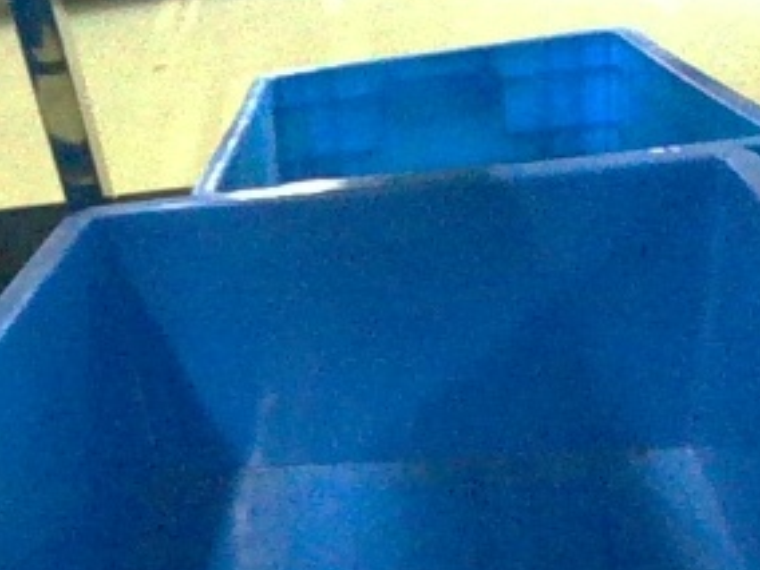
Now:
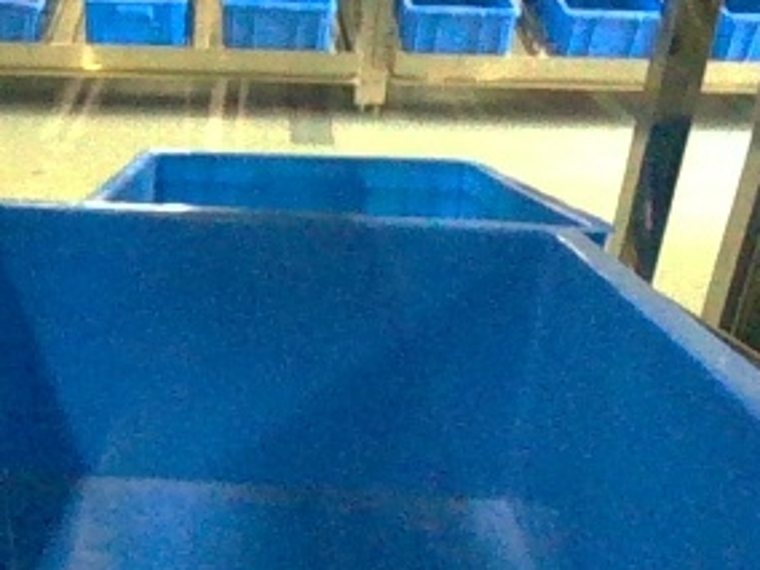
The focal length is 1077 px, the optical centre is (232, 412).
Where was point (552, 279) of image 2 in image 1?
[724, 219]
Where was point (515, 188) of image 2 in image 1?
[670, 68]
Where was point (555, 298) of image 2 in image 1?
[731, 235]
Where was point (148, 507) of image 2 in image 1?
[308, 499]
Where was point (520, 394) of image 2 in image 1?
[699, 335]
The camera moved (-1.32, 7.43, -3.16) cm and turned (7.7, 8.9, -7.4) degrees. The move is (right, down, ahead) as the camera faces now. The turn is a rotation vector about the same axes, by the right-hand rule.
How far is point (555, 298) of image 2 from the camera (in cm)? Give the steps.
In image 1: (731, 235)
Lens distortion: small
Without the rotation = (731, 235) rotated by (-7.7, -8.9, 7.4) degrees = (545, 438)
Disparity in y = 438 - 298 = 140 px
Pixels from centre = 438 - 412 = 26 px
Depth = (focal length * move down - pixels from centre * move ahead) / disparity = (1077 * 7.43 - 26 * (-3.16)) / 140 = (8002.11 - (-82.16)) / 140 = 8084.27 / 140 = 57.7 cm
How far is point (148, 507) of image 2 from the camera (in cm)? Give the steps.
In image 1: (308, 499)
Lens distortion: small
Without the rotation = (308, 499) rotated by (-7.7, -8.9, 7.4) degrees = (119, 646)
Disparity in y = 646 - 507 = 139 px
Pixels from centre = 646 - 412 = 234 px
Depth = (focal length * move down - pixels from centre * move ahead) / disparity = (1077 * 7.43 - 234 * (-3.16)) / 139 = (8002.11 - (-739.44)) / 139 = 8741.55 / 139 = 62.9 cm
